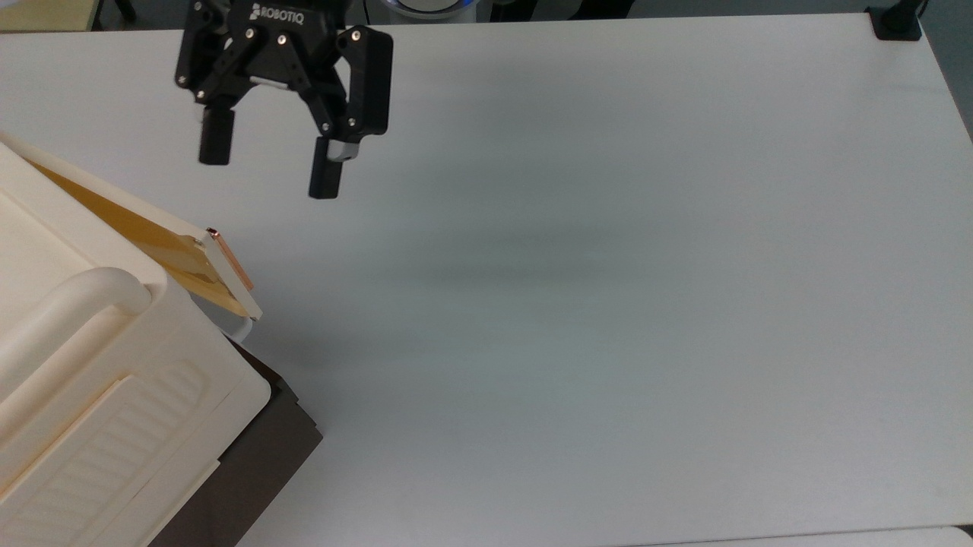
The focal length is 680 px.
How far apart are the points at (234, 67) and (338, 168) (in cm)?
9.3
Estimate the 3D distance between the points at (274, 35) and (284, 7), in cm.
1.9
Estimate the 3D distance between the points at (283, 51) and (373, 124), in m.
0.067
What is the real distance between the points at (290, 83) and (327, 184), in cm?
6.5
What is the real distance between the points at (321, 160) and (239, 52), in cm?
8.5
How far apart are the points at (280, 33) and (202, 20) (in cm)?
7.1
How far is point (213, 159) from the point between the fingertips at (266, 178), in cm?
4.3
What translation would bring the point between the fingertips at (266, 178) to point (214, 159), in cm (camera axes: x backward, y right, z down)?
-1.2, -3.8, -1.4
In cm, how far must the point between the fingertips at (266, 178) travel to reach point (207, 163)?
4.3
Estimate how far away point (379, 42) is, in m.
0.395
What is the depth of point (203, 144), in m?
0.445
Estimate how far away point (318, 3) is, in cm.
39.5
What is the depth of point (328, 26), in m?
0.395
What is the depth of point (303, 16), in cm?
39.9
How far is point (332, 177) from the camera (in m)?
0.412
